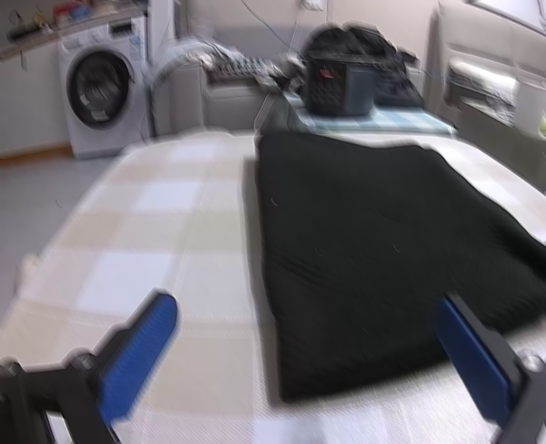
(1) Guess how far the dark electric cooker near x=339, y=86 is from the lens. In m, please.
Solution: Approx. 1.1 m.
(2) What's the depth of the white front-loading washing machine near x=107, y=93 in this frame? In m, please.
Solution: Approx. 1.9 m.
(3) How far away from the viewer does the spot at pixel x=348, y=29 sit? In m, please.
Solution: Approx. 2.1 m.
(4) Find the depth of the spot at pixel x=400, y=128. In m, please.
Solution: Approx. 1.1 m.
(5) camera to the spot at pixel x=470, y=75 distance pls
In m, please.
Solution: Approx. 2.1 m.
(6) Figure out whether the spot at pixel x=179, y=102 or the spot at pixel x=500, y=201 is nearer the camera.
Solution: The spot at pixel x=500, y=201.
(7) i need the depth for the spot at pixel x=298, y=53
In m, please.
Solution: Approx. 2.3 m.
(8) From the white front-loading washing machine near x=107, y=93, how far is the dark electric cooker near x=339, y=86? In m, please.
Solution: Approx. 1.7 m.
